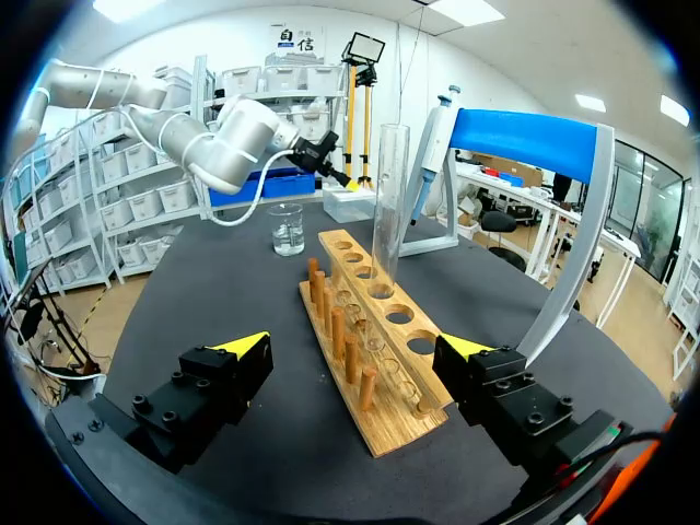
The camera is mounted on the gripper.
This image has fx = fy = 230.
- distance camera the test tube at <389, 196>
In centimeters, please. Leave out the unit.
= 14.5
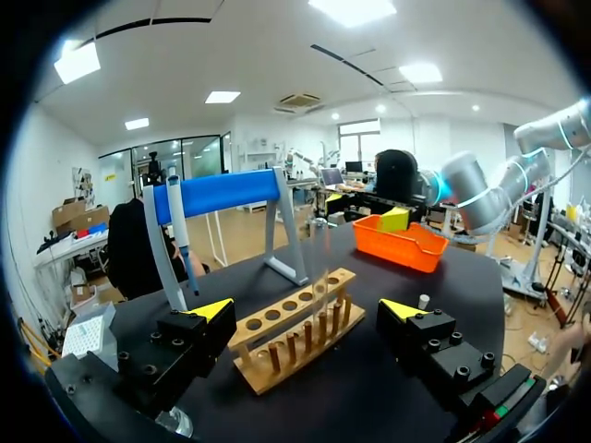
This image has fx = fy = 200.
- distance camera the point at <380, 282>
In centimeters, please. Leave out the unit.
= 44.3
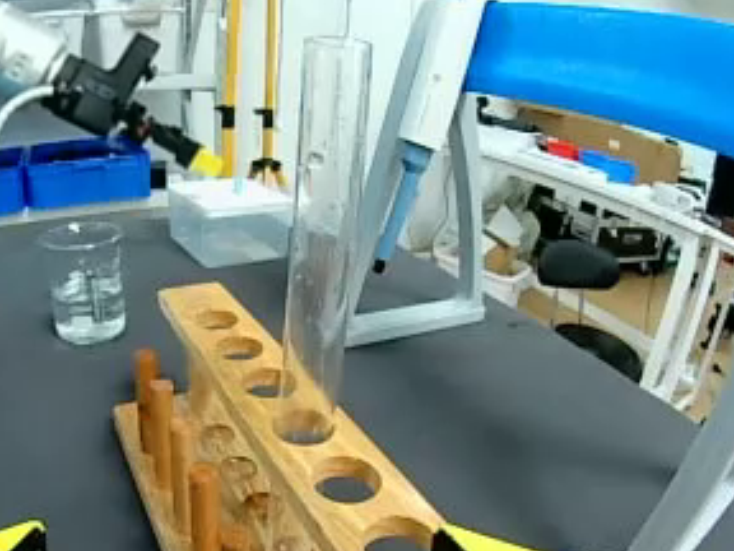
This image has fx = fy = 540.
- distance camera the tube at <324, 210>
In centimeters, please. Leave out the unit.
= 15.0
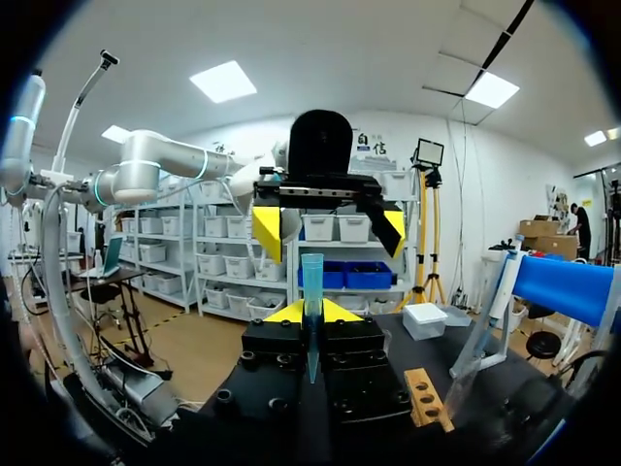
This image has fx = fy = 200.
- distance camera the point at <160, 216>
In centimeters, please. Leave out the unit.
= 268.9
